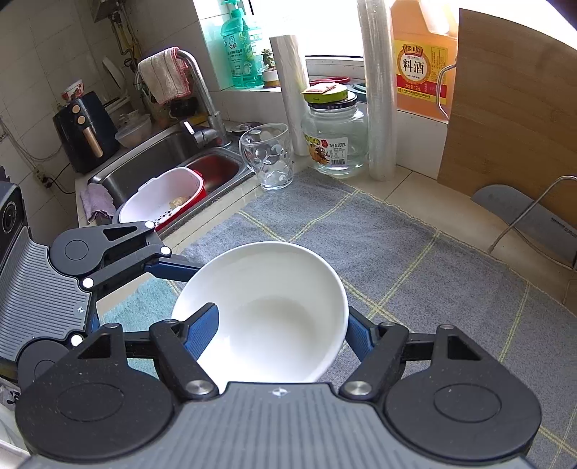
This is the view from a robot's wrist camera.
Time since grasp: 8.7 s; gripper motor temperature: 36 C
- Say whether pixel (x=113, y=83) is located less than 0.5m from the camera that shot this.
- No.
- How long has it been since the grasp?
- 8.7 seconds
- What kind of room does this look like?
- A kitchen, by the sink
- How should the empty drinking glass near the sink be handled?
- Grip it gently around its sides and keep it upright, since it could break.
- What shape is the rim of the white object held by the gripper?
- Its rim is round.
